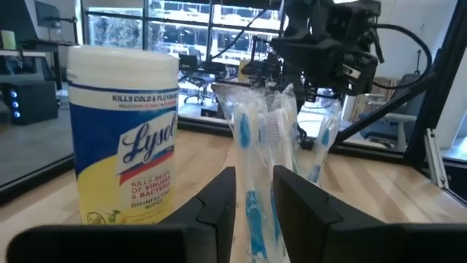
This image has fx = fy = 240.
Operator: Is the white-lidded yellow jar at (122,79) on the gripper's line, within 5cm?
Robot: nope
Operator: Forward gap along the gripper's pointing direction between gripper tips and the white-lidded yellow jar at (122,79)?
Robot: approx. 114mm
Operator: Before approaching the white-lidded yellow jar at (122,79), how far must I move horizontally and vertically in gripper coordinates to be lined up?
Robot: left by 110mm, then up by 30mm
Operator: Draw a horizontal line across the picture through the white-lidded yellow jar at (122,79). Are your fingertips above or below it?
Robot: below
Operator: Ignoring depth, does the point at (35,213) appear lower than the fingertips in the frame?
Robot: yep
